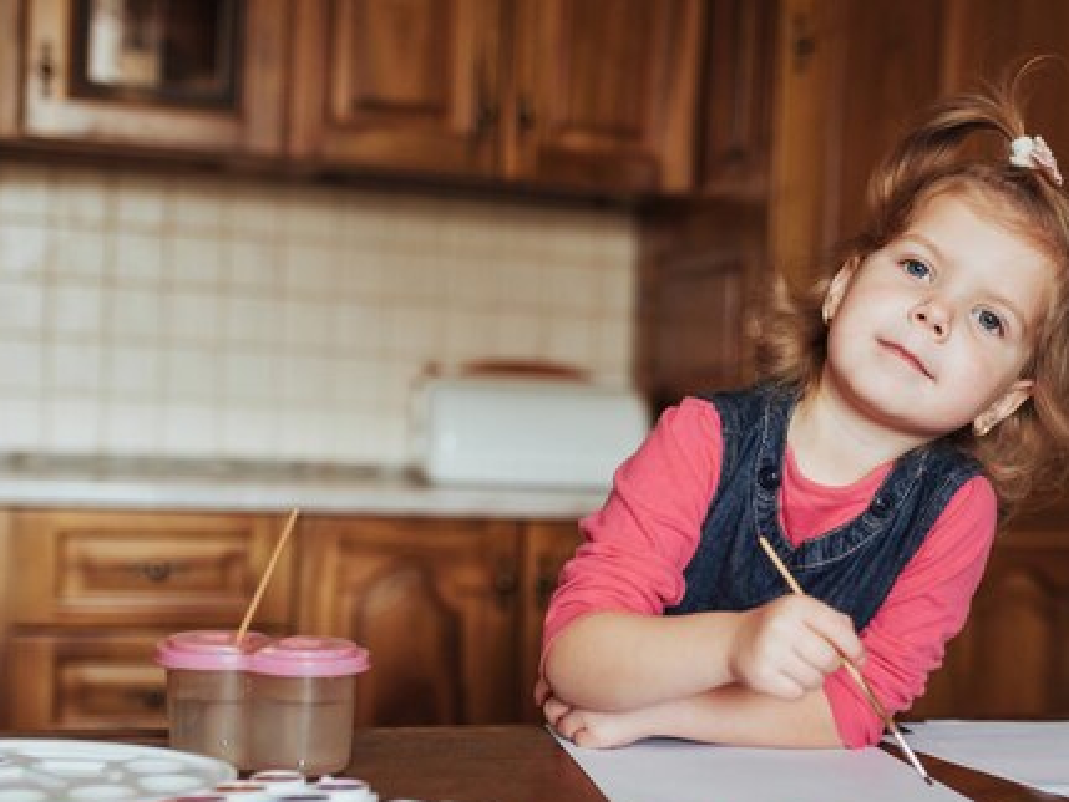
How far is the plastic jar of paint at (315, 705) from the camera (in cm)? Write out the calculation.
Opposite edges: (307, 635), (307, 775)
Actual size ≈ 7.8 cm
Apparent size = 775 - 635 = 140 px
Focal length ≈ 1610 px
Depth = focal length · actual size / apparent size = 1610 · 7.8 / 140 = 89.7 cm
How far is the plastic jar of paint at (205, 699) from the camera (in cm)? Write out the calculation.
Opposite edges: (226, 629), (226, 763)
Actual size ≈ 7.6 cm
Apparent size = 763 - 629 = 134 px
Depth = focal length · actual size / apparent size = 1610 · 7.6 / 134 = 91.3 cm
